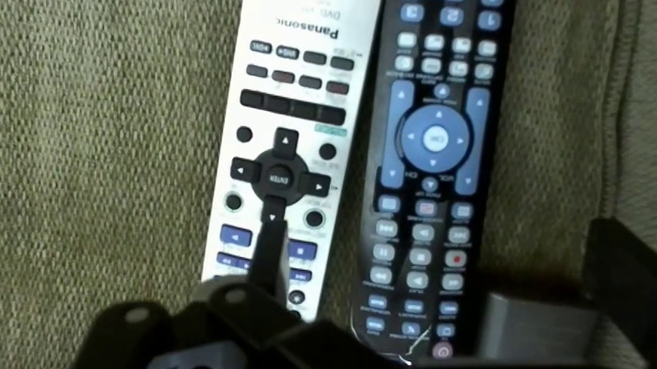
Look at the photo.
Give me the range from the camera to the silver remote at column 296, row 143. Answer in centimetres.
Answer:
21.4 centimetres.
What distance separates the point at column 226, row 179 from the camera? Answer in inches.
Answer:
8.7 inches.
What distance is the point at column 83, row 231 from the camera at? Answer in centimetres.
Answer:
24.7 centimetres.
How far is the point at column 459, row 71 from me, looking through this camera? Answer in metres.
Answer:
0.202 metres.
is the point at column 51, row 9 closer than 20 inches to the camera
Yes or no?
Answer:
Yes.
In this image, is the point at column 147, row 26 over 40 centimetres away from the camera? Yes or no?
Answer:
No.
